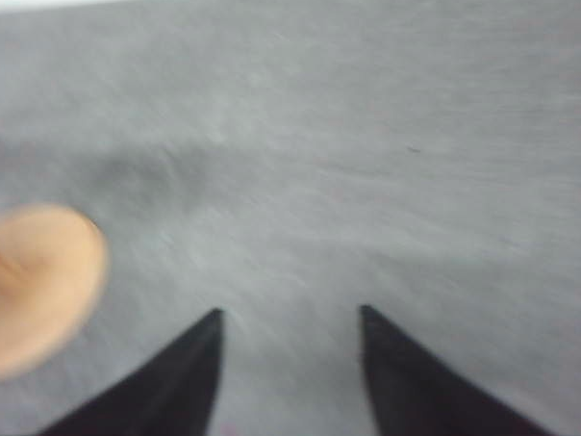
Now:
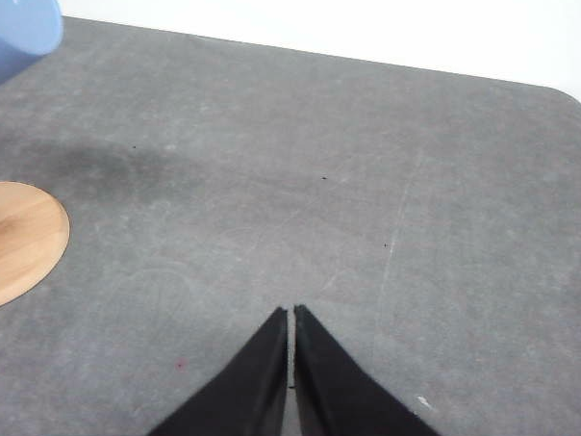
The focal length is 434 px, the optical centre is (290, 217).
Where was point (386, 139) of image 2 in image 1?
[500, 77]
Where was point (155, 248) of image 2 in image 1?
[200, 274]
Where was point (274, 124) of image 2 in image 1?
[341, 84]
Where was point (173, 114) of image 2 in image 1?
[219, 92]
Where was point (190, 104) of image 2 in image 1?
[238, 76]
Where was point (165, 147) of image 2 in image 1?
[211, 138]
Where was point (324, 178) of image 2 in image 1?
[412, 150]
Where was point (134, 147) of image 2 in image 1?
[175, 143]
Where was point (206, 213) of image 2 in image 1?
[259, 219]
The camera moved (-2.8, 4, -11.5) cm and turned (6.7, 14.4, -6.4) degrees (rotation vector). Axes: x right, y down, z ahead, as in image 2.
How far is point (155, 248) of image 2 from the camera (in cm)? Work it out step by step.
In image 1: (200, 274)
Lens distortion: small
With the camera's turn undone = (200, 274) rotated by (-6.7, -14.4, 6.4) degrees = (64, 316)
Disparity in x = 64 - 155 = -91 px
Pixels from centre = 64 - 290 = -226 px
Depth = (focal length * move right - pixels from centre * move ahead) / disparity = (434 * (-2.8) - (-226) * (-11.5)) / (-91) = (-1215.2 - 2599) / (-91) = -3814.2 / (-91) = 41.9 cm
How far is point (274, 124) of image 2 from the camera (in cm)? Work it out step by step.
In image 1: (341, 84)
Lens distortion: small
With the camera's turn undone = (341, 84) rotated by (-6.7, -14.4, 6.4) degrees = (243, 138)
Disparity in x = 243 - 274 = -31 px
Pixels from centre = 243 - 290 = -47 px
Depth = (focal length * move right - pixels from centre * move ahead) / disparity = (434 * (-2.8) - (-47) * (-11.5)) / (-31) = (-1215.2 - 540.5) / (-31) = -1755.7 / (-31) = 56.6 cm
